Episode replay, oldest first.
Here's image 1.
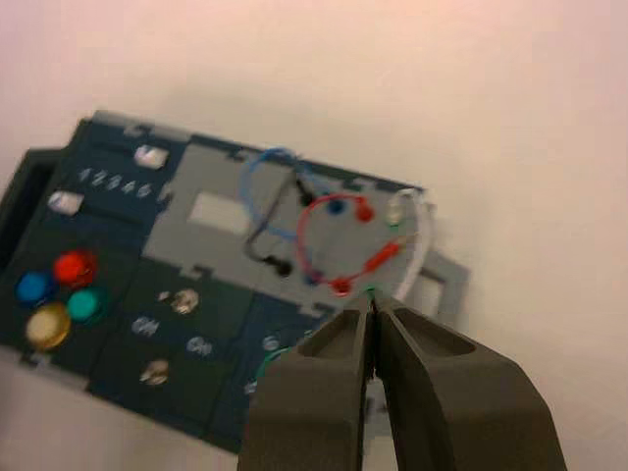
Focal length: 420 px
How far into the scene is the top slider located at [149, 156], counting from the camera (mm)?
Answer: Maybe 346mm.
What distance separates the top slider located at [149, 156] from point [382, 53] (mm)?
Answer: Best guess: 263mm.
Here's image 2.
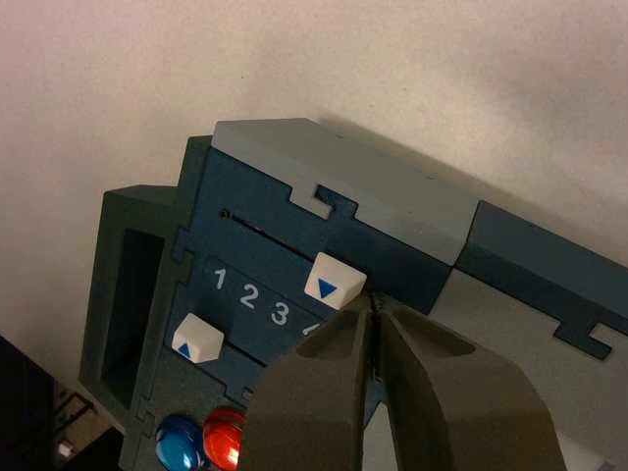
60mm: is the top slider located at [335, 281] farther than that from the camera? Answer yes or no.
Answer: yes
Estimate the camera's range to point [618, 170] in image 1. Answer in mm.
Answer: Somewhere near 364mm.
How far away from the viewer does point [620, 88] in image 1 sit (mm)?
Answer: Close to 383mm.
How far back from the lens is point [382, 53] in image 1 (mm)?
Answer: Looks like 443mm.
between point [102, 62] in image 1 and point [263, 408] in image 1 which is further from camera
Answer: Point [102, 62] in image 1, I'd say.
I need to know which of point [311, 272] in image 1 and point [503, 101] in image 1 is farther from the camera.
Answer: Point [503, 101] in image 1.
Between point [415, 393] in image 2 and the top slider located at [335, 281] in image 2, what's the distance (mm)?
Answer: roughly 58mm
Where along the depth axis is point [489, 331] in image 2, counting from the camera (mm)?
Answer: The camera is 135mm from point [489, 331] in image 2.
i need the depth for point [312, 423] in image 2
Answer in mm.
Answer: Roughly 70mm.
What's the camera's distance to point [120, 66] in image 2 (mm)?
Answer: Estimated at 280mm.
